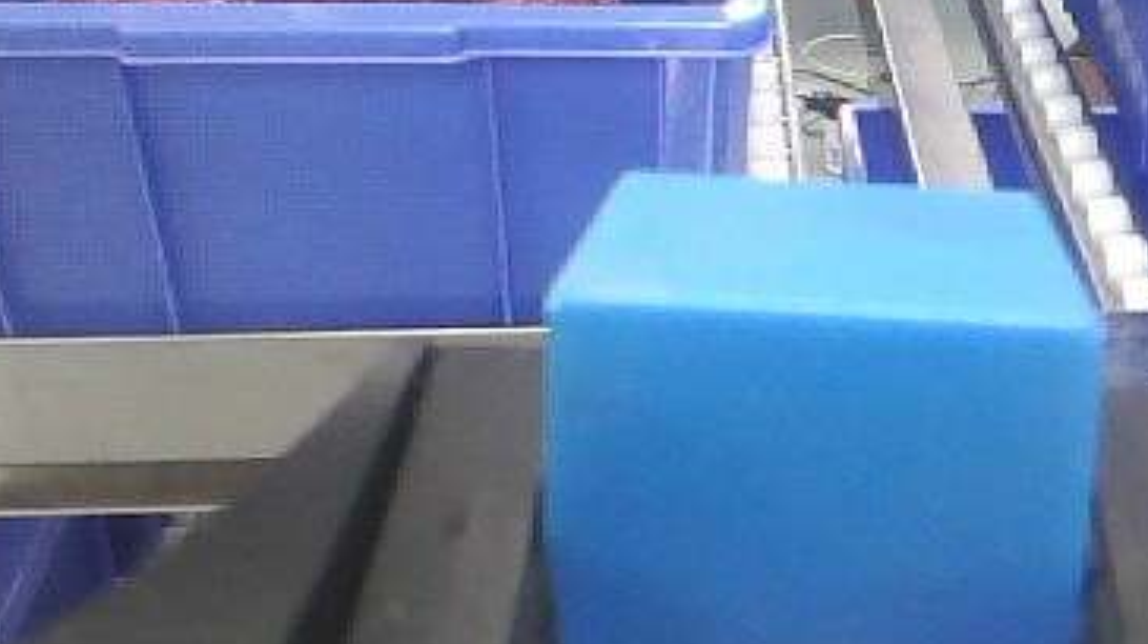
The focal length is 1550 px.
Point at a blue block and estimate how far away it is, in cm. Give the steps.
Location: (827, 389)
Edges: (546, 483), (1088, 504)
Size in the image = √((1088 - 546)² + (504 - 483)²) = 542 px
Real size ≈ 3.3 cm
Distance from the camera = focal length × real size / size in the image = 1550 × 3.3 / 542 = 9.4 cm
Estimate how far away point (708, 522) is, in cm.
9.7
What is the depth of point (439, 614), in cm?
8.8
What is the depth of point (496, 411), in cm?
10.3
